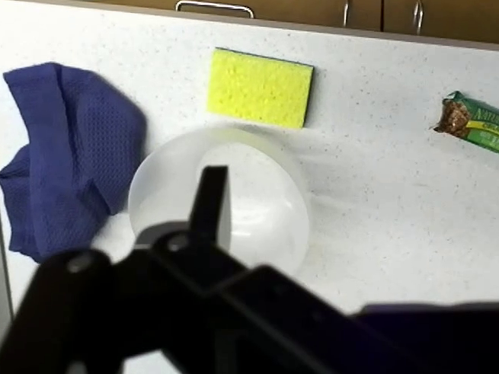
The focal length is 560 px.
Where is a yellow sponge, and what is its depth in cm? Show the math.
Location: (258, 84)
Edges: (210, 79), (307, 98)
Span in pixels = √((307 − 210)² + (98 − 79)²) = 99 px
True span ≈ 11.0 cm
Distance from the camera = focal length × true span / span in pixels = 560 × 11.0 / 99 = 62.2 cm
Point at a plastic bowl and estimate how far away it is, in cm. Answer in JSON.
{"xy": [268, 206], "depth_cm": 67.3}
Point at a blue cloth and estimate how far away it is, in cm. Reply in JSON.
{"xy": [65, 178], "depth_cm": 65.2}
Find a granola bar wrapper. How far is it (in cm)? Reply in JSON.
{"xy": [478, 123], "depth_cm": 59.5}
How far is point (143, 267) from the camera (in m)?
0.115
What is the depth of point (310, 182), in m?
0.654
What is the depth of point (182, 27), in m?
0.614
